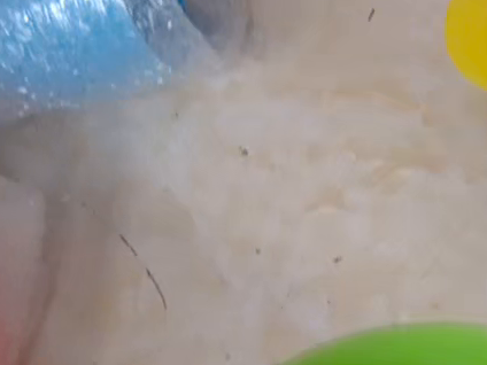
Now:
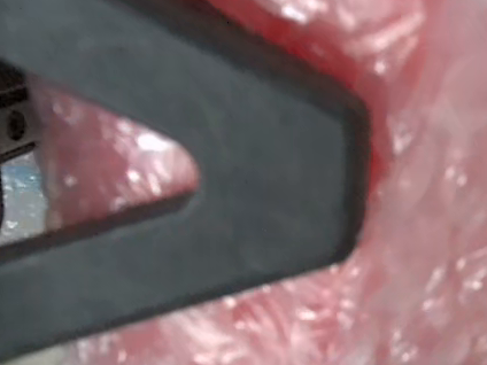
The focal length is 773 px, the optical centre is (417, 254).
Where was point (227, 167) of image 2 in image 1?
moved
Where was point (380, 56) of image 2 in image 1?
moved
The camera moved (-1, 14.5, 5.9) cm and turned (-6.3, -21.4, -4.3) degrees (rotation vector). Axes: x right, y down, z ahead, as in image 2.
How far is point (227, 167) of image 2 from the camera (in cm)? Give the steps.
Same point in image 1: it moved, so can't triangulate
Estimated depth ≈ 7.4 cm
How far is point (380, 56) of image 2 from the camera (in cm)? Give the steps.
Same point in image 1: it moved, so can't triangulate
Estimated depth ≈ 7.7 cm
